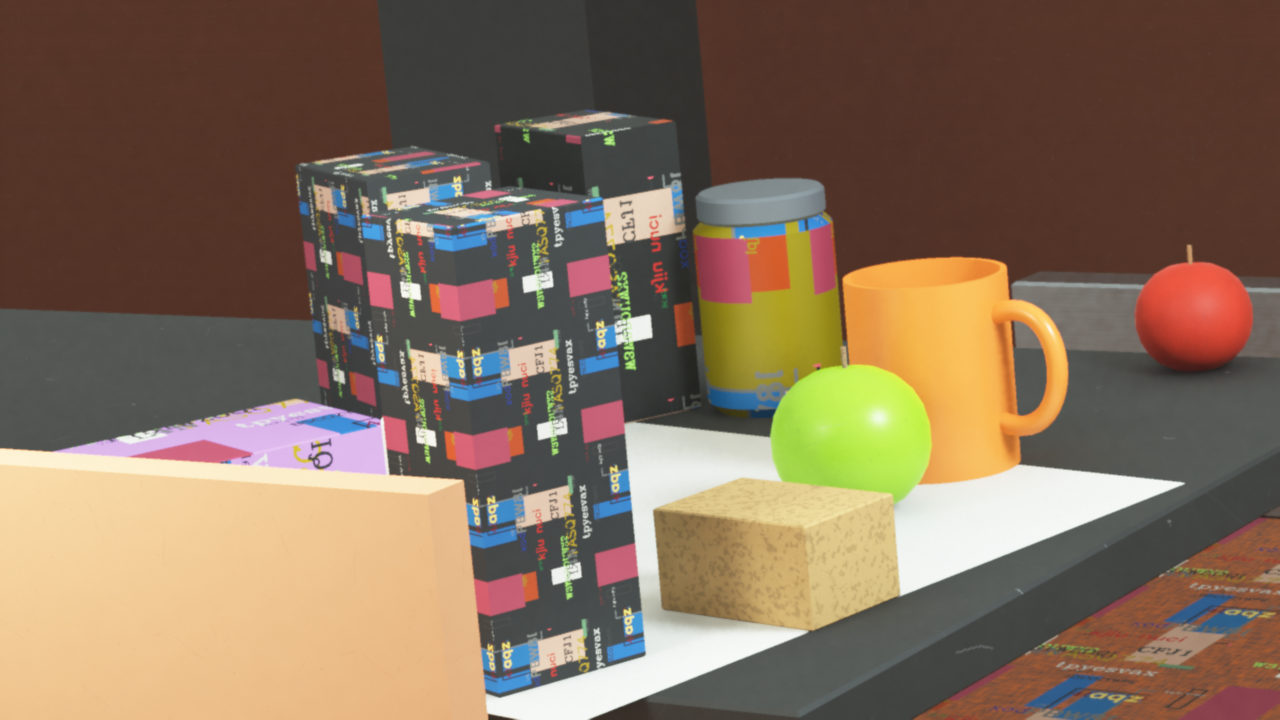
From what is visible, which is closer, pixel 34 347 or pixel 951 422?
pixel 951 422

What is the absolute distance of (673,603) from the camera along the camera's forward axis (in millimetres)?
1615

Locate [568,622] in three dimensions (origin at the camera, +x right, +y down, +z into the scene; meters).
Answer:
(-0.029, 0.108, 1.524)

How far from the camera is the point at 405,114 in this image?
340.2cm

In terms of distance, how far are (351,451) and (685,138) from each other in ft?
5.503

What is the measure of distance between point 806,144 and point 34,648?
3.680m

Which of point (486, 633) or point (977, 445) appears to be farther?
point (977, 445)

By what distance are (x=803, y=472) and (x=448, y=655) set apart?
505mm

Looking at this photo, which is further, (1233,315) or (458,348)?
(1233,315)

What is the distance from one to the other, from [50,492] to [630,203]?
69.7 cm

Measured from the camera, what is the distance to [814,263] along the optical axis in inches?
77.70

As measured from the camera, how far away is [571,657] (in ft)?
5.010

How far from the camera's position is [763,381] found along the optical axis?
197.7 centimetres

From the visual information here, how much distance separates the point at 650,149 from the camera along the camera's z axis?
198.8cm

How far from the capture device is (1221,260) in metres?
4.674

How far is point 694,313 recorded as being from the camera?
3.425 m

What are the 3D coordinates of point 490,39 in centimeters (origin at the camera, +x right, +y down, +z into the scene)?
(-13.4, -28.8, 332.9)

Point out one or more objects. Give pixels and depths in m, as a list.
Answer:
- mug (954, 356): 1.791 m
- box (515, 416): 1.498 m
